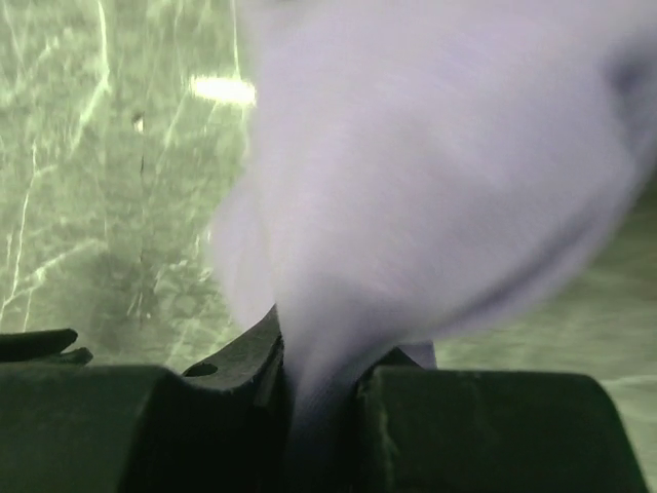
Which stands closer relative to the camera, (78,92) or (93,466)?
(93,466)

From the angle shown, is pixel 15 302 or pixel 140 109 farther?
pixel 15 302

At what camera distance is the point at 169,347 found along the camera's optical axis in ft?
1.145

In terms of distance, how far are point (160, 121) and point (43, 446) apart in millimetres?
307

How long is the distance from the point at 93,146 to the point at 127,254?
0.296ft

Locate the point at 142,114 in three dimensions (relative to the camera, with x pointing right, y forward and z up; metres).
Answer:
(-0.146, 0.300, 0.097)

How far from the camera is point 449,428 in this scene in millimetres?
31

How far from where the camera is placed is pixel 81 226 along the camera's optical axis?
343 millimetres

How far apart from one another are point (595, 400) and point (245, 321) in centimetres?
30.1

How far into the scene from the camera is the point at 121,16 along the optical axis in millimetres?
285

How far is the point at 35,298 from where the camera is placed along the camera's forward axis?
0.381 m

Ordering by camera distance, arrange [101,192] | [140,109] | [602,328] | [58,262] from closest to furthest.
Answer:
[602,328]
[140,109]
[101,192]
[58,262]

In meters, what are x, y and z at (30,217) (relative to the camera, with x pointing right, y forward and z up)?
(-0.274, 0.357, 0.024)

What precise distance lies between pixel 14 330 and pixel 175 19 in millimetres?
345

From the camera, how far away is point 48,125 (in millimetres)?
327

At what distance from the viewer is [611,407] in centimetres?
3.2

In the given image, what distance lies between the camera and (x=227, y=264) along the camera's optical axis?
12.20 inches
